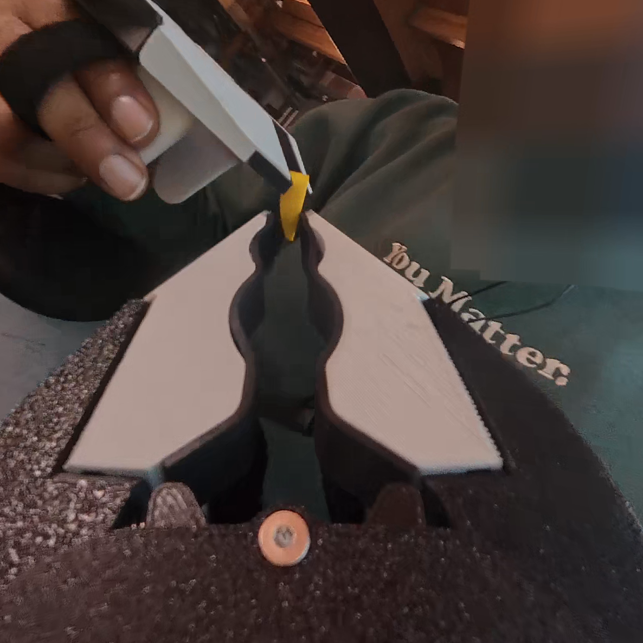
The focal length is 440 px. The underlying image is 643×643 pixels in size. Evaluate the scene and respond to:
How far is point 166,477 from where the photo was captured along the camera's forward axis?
0.216ft

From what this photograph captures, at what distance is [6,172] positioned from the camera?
6.76 inches

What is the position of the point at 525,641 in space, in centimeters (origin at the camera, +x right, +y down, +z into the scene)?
(2.0, 3.1, 5.1)

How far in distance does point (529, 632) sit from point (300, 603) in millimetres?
24

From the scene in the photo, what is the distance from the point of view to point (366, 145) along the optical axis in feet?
1.161

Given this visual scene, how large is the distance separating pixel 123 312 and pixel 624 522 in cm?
9.0

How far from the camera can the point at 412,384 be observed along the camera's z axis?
0.263 feet

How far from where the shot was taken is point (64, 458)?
66mm

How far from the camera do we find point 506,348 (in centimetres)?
24.4

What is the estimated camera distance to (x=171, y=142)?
0.474 feet

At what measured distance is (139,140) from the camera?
0.454ft

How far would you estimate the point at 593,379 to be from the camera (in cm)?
23.0

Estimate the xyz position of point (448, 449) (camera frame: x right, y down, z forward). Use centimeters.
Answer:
(1.9, 1.8, 7.1)

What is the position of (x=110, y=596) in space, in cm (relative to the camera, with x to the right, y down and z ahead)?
(-2.3, 2.9, 5.0)
